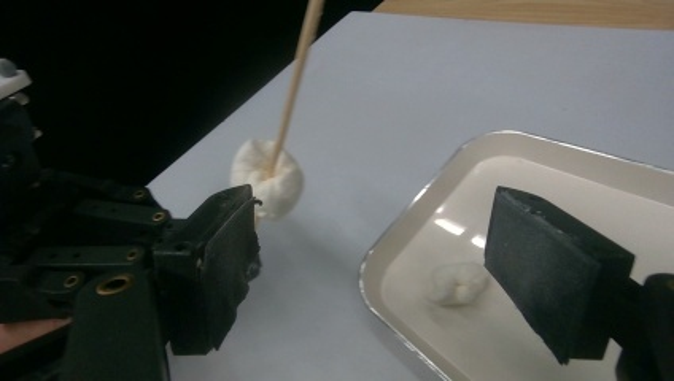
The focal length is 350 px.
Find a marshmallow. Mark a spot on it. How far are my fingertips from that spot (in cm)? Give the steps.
Where the fingertips would meet: pixel (363, 210), depth ≈ 11.2 cm
Marshmallow: pixel (460, 280), depth ≈ 19.5 cm
Forward = object depth − fingertip depth = 19.5 − 11.2 = 8.3 cm
Right of the fingertips ≈ 6.1 cm
Down from the fingertips ≈ 4.4 cm
Total distance = √(forward² + right² + down²) = √(8.3² + 6.1² + 4.4²) = 11.2 cm
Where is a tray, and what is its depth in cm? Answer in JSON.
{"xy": [474, 340], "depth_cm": 17.8}
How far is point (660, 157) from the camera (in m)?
0.196
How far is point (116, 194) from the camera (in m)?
0.174
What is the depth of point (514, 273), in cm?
9.0
